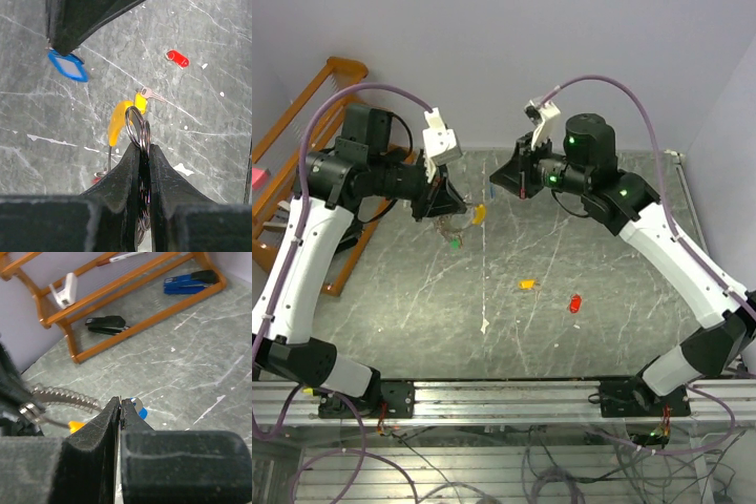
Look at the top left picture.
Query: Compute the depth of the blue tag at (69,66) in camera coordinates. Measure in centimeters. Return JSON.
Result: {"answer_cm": 17.1}
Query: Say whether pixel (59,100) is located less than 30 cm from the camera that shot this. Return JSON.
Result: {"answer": false}
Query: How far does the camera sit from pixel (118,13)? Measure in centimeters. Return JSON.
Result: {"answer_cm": 14.9}
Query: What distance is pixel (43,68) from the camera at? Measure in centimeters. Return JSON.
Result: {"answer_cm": 55.4}
